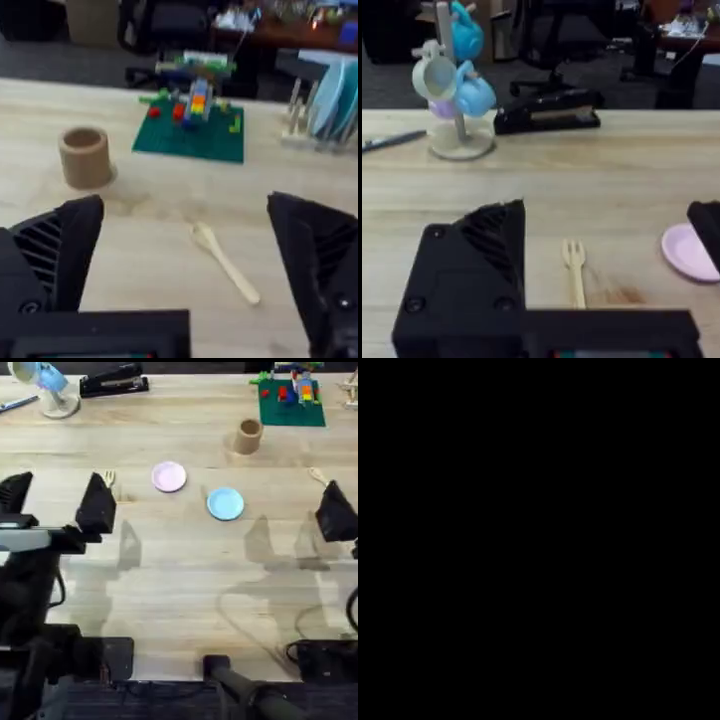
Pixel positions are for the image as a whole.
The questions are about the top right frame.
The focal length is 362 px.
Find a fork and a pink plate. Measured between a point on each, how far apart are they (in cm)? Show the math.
Fork: pixel (575, 268), depth ≈ 40.1 cm
Pink plate: pixel (687, 252), depth ≈ 41.5 cm
Difference in the image plane ≈ 13.2 cm
Depth difference = 41.5 − 40.1 = 1.4 cm
Distance = √(difference in the image plane² + depth difference²) = √(13.2² + 1.4²) = 13.3 cm
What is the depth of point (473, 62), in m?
3.123
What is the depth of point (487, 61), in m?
3.108
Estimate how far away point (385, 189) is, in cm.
50.2
